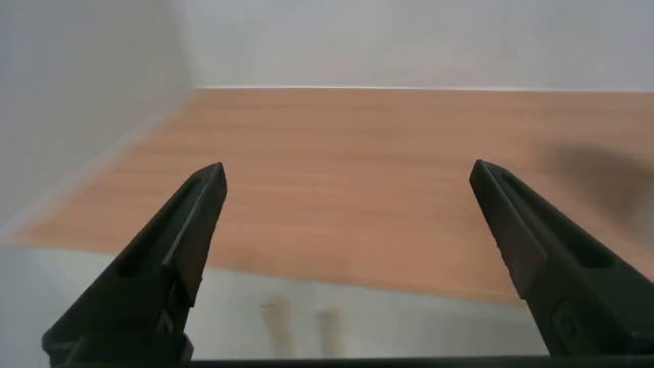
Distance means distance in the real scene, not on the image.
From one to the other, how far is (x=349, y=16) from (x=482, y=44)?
1.053 feet

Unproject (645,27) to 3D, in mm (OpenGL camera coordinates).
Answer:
(703, 351, -721)

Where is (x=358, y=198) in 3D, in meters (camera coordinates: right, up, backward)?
(0.046, -0.019, -0.493)

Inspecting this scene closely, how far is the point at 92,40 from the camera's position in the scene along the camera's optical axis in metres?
0.667

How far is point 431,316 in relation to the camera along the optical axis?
1.406 ft

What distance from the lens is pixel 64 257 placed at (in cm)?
42.1

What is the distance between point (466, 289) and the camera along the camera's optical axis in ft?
1.205

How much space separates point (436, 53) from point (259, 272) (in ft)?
2.248

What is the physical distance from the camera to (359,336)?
1.596 feet

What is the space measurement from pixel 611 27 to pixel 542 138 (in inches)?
13.29

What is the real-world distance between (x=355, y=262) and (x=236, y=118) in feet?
1.492

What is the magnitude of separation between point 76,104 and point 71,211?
293 mm

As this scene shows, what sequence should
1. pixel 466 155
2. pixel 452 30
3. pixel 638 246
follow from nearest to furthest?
1. pixel 638 246
2. pixel 466 155
3. pixel 452 30

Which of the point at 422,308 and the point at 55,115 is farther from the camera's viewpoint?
the point at 55,115

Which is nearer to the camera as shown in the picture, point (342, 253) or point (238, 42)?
point (342, 253)

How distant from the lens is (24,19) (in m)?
0.533

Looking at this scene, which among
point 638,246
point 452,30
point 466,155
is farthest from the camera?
point 452,30

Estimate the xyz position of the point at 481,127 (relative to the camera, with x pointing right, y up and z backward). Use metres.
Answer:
(0.323, 0.123, -0.688)

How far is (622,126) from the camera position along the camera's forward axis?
69.2cm

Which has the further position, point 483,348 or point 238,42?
point 238,42

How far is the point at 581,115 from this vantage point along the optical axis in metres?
0.721

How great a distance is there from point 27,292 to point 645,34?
1302 mm

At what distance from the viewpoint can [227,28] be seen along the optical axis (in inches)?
31.95
